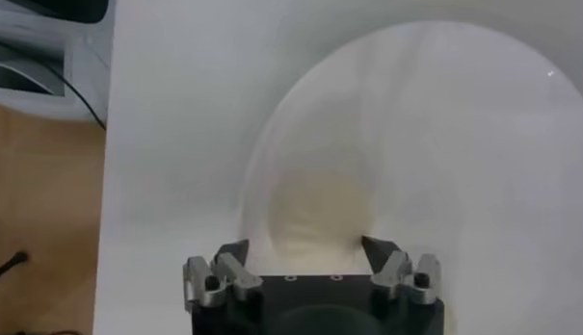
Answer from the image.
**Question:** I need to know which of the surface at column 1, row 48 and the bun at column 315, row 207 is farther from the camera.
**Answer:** The surface at column 1, row 48

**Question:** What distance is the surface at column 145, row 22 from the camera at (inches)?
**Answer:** 9.6 in

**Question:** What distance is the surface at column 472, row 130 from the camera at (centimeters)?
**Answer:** 26.3 cm

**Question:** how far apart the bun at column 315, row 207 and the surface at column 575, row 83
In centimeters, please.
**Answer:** 25.2 cm

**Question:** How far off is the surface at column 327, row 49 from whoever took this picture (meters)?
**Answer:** 0.256 m

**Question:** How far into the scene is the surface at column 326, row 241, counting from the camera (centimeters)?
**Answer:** 25.7 cm

